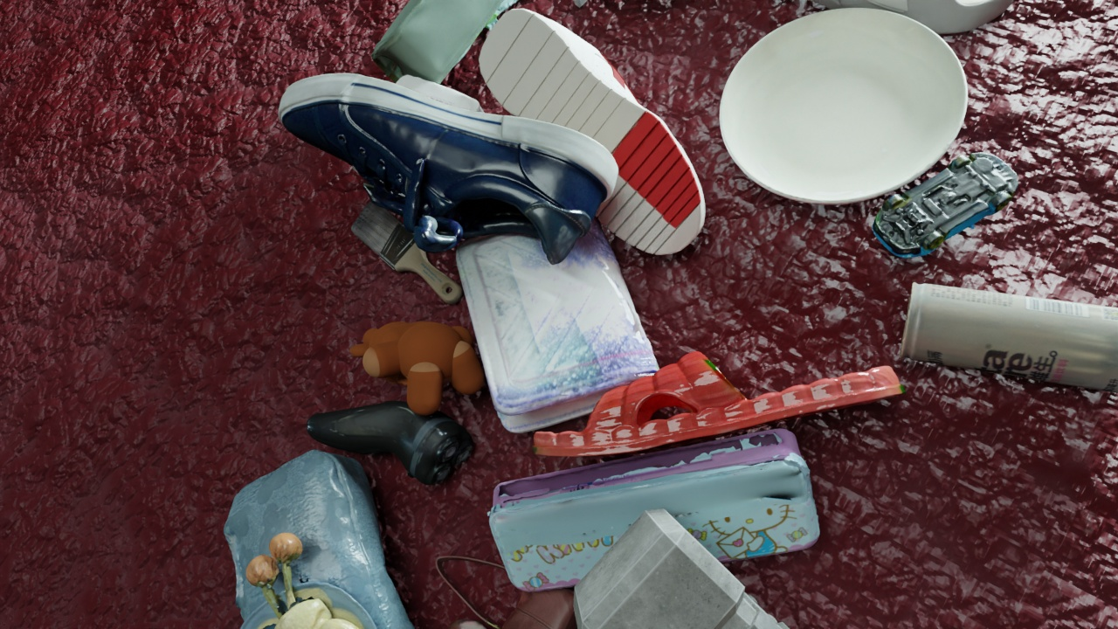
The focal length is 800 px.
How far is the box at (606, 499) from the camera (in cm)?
53.9
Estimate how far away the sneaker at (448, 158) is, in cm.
61.9
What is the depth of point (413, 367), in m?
0.616
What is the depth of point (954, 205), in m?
0.567
